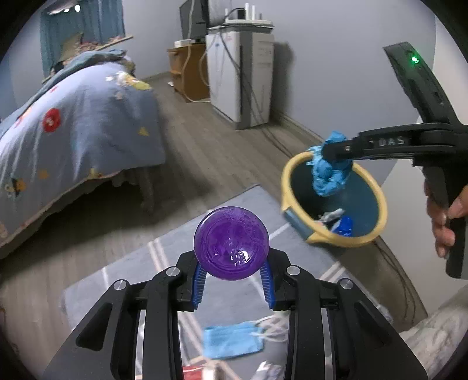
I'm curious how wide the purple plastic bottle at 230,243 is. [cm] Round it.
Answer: roughly 4 cm
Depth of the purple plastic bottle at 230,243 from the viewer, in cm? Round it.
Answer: roughly 8 cm
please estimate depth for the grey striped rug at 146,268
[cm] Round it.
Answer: roughly 27 cm
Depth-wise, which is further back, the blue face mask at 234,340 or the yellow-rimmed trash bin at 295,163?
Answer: the yellow-rimmed trash bin
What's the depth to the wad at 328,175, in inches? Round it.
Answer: roughly 7 in
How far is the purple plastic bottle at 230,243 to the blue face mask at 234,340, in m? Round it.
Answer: roughly 0.20 m
